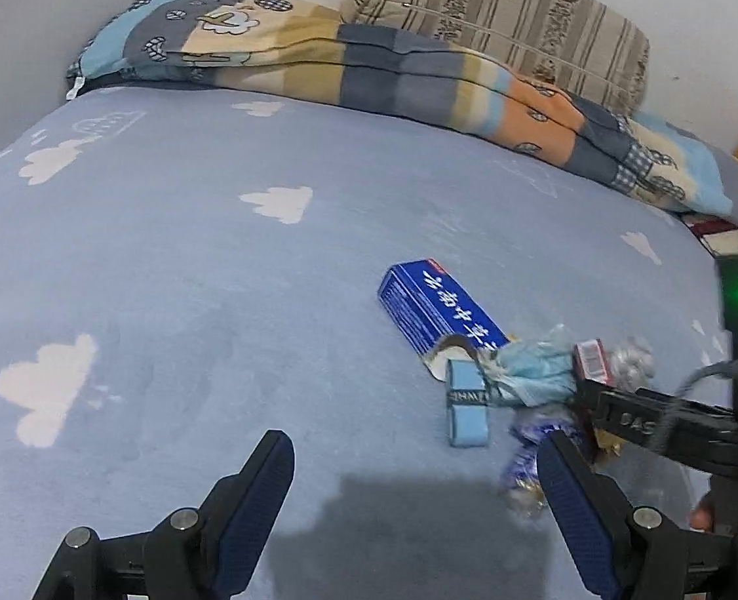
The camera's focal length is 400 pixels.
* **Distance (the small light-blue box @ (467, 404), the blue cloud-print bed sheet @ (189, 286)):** 23.6 centimeters.
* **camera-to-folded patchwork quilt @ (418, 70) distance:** 66.0 centimeters.
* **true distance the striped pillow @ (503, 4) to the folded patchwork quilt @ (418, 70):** 34.4 centimeters.
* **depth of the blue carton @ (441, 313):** 29.4 centimeters.
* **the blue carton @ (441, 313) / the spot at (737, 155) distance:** 149.4 centimeters.
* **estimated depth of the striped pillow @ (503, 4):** 71.6 centimeters.
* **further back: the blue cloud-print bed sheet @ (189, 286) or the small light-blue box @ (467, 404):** The blue cloud-print bed sheet.
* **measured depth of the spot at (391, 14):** 72.3 centimeters.
